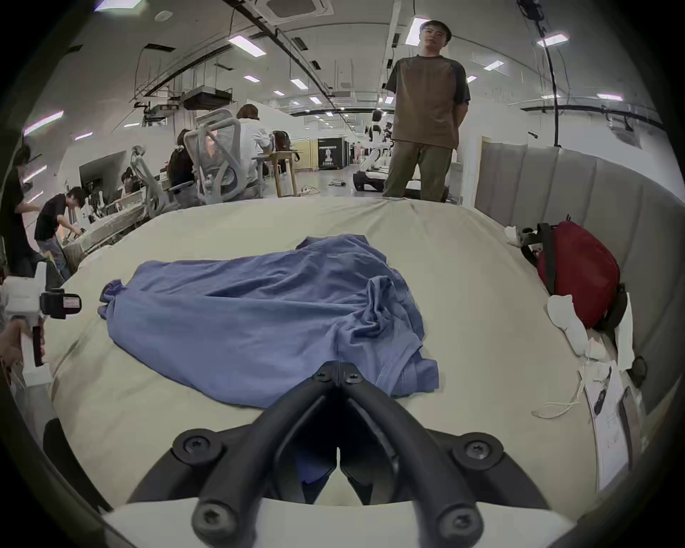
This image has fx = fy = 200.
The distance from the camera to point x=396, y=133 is 100.0 cm.
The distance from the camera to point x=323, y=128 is 595.7 cm.
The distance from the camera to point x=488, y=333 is 23.5 cm.
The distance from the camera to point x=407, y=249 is 44.9 cm.
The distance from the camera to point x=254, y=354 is 21.0 cm.
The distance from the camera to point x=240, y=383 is 18.0 cm.
